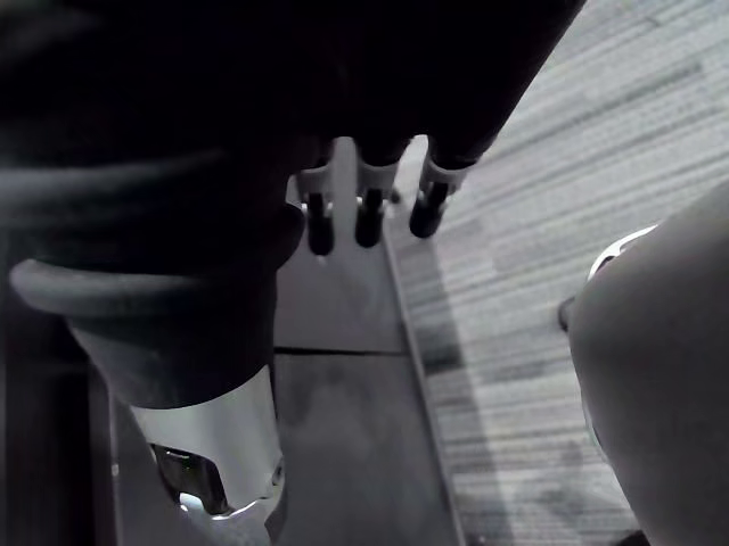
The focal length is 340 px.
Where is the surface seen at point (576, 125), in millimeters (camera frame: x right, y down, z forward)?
(349, -252, 541)

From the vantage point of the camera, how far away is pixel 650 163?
48.5cm

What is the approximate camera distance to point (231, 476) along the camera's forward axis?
0.071 m

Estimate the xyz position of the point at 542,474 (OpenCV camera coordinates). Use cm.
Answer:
(27.5, 27.7, 50.3)

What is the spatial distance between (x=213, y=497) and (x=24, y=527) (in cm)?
8.4

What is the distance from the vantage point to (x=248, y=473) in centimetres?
7.4

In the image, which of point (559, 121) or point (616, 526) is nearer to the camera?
point (616, 526)

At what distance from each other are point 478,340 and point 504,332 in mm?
42

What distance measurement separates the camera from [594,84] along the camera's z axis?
1.756 feet

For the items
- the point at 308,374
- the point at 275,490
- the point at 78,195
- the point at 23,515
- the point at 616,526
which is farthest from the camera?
the point at 616,526

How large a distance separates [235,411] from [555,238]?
58.5 centimetres

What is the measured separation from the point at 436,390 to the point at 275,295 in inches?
23.11

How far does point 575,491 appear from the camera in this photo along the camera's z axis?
0.480 meters

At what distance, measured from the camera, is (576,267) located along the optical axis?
0.516 meters

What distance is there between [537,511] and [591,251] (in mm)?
390

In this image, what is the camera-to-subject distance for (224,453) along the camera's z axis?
6.8 cm

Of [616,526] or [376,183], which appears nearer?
[376,183]

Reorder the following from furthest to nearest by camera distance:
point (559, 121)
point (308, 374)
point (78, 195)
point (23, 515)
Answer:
point (559, 121) → point (308, 374) → point (23, 515) → point (78, 195)

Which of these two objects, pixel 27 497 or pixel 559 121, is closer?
pixel 27 497

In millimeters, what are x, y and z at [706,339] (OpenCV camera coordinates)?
(125, 19, 121)

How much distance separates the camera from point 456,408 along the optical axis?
0.581 meters

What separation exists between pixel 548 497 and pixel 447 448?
15.4cm

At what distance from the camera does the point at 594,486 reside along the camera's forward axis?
47.1 centimetres
